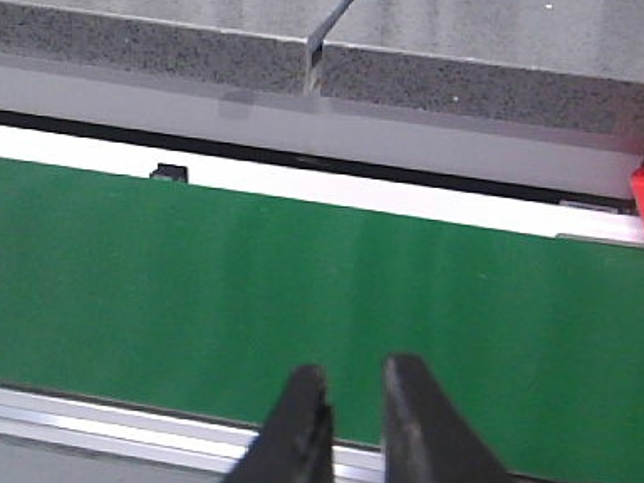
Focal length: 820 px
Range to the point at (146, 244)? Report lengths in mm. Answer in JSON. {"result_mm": 353}
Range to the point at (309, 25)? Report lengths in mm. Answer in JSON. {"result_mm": 552}
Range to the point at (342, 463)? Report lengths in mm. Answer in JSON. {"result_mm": 264}
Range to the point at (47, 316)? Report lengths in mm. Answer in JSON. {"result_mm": 308}
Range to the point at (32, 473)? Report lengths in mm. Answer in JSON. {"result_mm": 310}
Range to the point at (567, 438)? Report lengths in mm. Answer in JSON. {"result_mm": 269}
